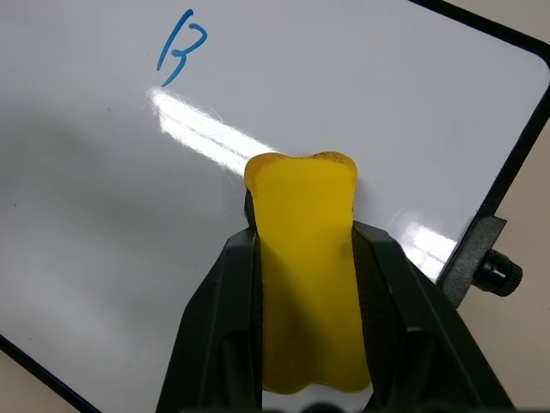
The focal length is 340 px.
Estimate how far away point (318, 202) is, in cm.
9.8
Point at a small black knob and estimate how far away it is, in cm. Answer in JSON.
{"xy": [498, 274], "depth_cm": 10.4}
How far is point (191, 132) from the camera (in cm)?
13.1
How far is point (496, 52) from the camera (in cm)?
11.6
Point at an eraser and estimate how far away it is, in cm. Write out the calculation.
Location: (305, 275)
Endpoints: (300, 156), (314, 384)
Apparent size = √((314 − 300)² + (384 − 156)²) = 228 px
Actual size ≈ 6.4 cm
Distance from the camera = focal length × actual size ÷ apparent size = 340 × 6.4 ÷ 228 = 9.5 cm
